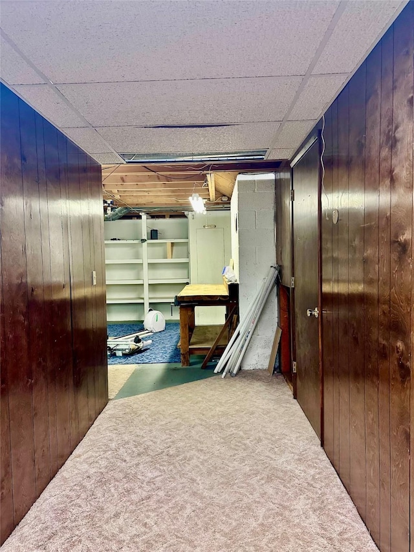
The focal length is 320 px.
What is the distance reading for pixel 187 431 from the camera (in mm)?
2469

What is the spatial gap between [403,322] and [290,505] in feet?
3.98

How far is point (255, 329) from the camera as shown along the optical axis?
383 cm

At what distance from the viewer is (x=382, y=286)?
1298 mm

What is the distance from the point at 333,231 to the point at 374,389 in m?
0.91

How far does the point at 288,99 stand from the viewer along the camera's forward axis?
5.74 feet

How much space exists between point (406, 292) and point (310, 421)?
1775mm

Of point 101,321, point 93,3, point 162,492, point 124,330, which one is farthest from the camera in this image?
point 124,330

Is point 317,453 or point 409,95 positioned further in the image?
point 317,453

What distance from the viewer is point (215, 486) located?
1.84 meters

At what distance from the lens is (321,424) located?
222 cm

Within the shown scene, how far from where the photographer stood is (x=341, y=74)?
1528mm

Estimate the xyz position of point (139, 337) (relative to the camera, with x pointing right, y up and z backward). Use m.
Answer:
(-1.15, -1.04, -5.36)

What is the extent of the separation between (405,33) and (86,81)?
1.35 m

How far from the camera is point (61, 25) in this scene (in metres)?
1.16

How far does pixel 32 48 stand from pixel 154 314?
5.06 meters

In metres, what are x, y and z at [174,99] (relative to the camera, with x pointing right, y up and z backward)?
(-0.17, 0.96, -1.72)

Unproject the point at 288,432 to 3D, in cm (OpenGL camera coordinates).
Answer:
(62, -119, -241)

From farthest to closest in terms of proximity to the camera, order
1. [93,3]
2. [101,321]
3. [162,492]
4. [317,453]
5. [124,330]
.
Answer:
[124,330] → [101,321] → [317,453] → [162,492] → [93,3]

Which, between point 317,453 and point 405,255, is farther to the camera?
point 317,453

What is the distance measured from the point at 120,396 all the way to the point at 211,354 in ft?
4.28

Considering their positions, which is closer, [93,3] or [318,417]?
[93,3]

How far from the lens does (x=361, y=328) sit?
1523 millimetres
